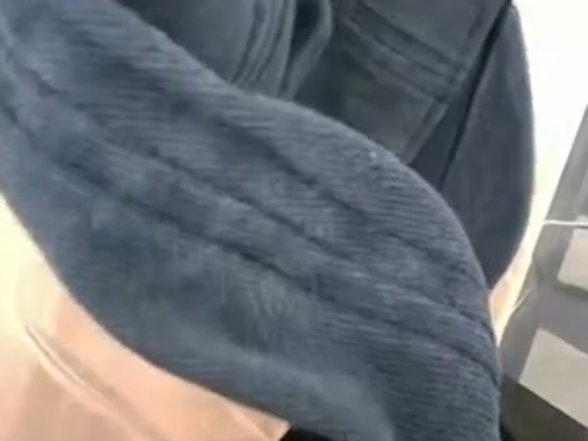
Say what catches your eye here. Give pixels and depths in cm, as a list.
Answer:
- dark blue hat (231, 207): 8.6 cm

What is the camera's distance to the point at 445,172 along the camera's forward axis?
0.189 m

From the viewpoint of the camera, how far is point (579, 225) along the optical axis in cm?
30.4

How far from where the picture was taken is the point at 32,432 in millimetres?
207

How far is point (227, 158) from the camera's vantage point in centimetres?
8.7

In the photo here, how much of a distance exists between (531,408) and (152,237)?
5.5 cm

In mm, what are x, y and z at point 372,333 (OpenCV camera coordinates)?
(10, 15, 81)

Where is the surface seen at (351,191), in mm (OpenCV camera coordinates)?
(8, -4, 83)

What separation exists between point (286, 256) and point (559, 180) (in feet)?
0.799

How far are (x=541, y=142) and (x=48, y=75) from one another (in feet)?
0.782

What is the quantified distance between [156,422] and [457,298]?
0.169 meters

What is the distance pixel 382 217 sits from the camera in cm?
8.3

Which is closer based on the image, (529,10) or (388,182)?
(388,182)

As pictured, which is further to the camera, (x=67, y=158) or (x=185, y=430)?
(x=185, y=430)

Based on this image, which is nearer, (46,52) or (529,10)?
(46,52)

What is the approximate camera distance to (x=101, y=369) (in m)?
0.213

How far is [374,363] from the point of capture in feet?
0.263

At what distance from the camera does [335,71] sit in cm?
18.9
